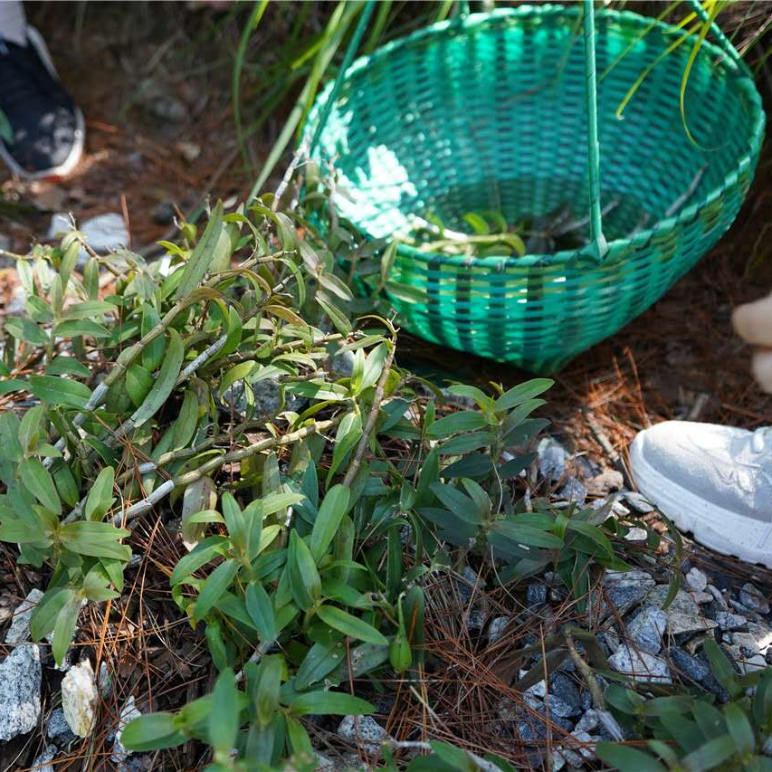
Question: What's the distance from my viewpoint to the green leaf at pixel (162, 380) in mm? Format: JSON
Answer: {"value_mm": 828}

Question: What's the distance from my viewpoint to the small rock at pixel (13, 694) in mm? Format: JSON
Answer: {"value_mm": 791}

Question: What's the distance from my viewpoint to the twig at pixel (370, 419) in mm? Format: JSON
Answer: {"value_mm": 816}

